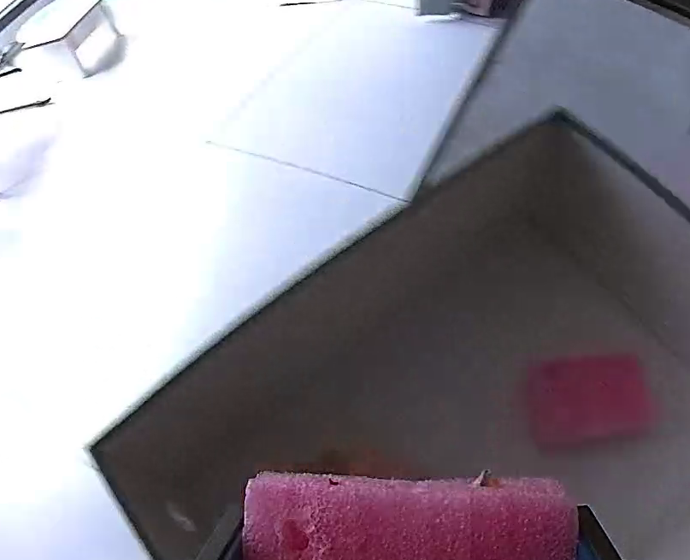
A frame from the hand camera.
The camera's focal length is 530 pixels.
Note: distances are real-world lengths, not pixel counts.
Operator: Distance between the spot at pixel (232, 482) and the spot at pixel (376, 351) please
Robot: 108 millimetres
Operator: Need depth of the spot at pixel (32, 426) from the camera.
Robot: 898 millimetres
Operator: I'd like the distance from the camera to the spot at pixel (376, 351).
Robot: 295 millimetres
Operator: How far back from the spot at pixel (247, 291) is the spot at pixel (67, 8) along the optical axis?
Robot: 515 millimetres
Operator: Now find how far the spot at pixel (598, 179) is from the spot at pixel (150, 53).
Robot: 1613 millimetres
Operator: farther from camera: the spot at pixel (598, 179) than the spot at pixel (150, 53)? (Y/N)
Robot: N
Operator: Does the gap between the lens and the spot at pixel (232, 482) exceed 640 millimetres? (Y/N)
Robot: N
